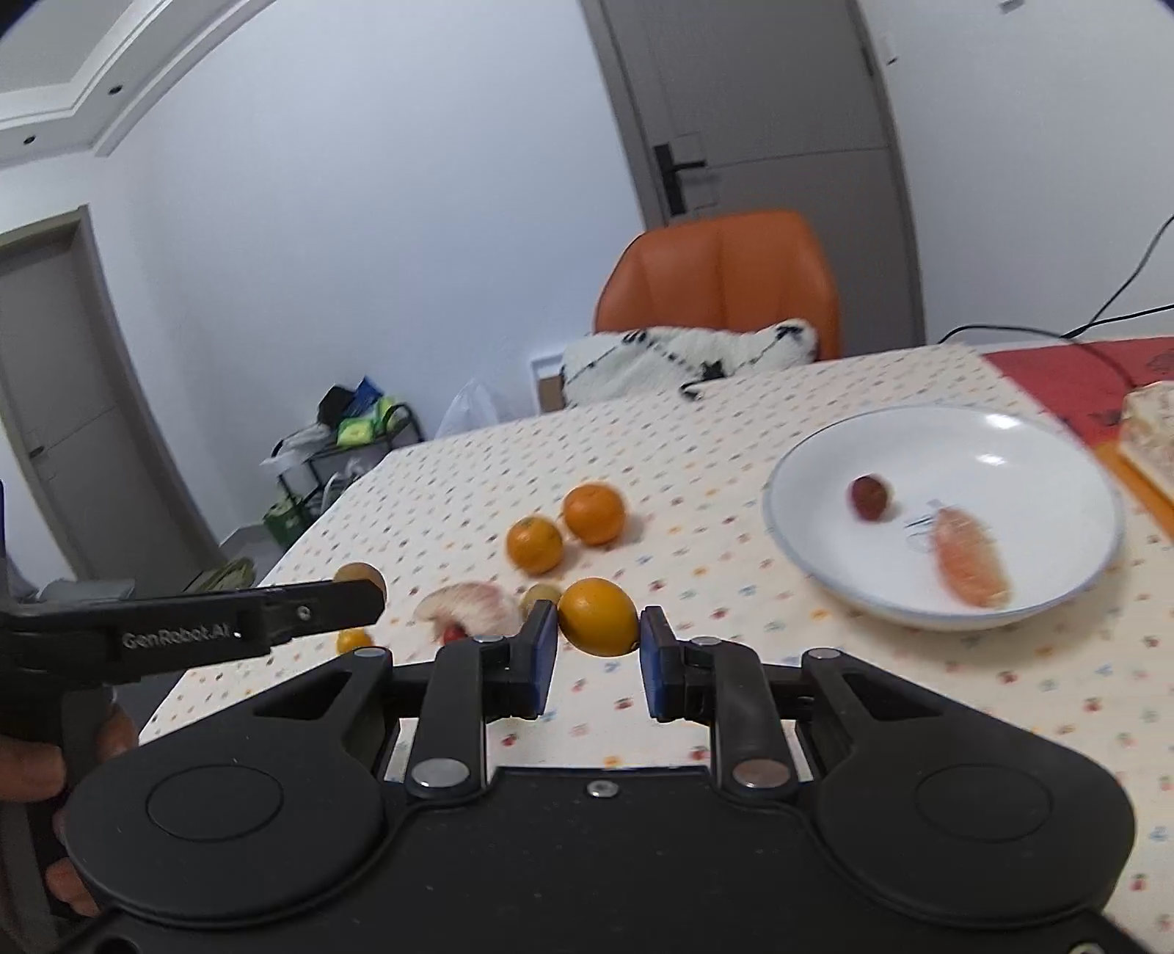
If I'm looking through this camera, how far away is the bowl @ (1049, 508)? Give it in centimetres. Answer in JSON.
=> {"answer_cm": 24.0}
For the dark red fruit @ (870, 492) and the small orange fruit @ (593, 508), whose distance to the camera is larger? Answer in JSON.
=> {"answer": "small orange fruit"}
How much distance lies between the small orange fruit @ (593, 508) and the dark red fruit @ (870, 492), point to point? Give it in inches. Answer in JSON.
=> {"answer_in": 6.9}
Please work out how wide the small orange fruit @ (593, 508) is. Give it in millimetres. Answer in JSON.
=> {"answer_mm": 41}
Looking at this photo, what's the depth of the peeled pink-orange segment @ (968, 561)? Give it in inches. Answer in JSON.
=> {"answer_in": 8.7}
